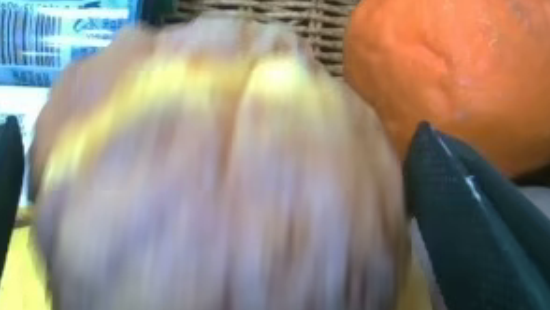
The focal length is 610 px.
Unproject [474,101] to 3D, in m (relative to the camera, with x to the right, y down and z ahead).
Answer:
(0.050, -0.014, 0.169)

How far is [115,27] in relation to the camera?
185 mm

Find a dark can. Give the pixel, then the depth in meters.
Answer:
(32,0), 0.183 meters

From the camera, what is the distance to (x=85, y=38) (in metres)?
0.183

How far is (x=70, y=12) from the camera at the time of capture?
184 millimetres

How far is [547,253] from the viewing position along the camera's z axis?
0.318 ft

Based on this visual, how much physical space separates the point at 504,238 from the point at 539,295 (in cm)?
1.2

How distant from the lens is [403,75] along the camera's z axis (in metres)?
0.176

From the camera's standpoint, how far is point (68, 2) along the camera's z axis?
0.185 meters

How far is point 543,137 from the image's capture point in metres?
0.175

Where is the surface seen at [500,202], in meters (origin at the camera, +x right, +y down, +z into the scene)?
(0.036, 0.008, 0.107)

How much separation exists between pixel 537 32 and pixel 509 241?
0.089 m

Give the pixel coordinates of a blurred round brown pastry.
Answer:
[217, 206]

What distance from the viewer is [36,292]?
0.468 feet
